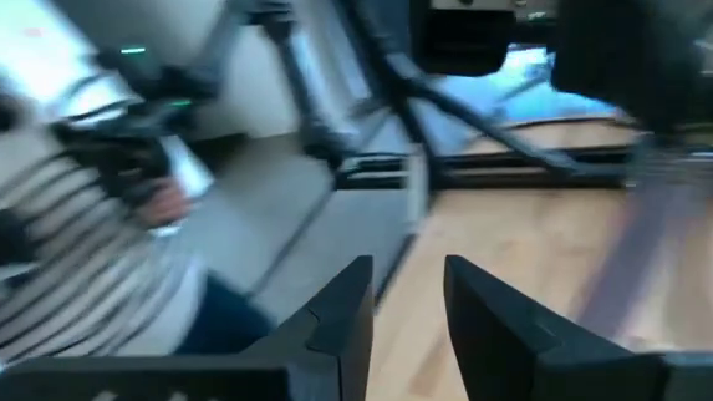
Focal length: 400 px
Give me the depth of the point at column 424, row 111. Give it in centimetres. Its depth is about 65.4 centimetres.
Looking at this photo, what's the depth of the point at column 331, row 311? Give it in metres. I'd say 0.072 metres.
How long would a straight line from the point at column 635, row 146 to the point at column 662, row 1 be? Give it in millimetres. They're about 599 millimetres apart.
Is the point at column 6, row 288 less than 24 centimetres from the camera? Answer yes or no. no
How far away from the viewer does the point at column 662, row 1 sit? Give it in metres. It's 0.100 metres away.
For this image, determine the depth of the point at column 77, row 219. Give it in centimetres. I'd estimate 47.4 centimetres.
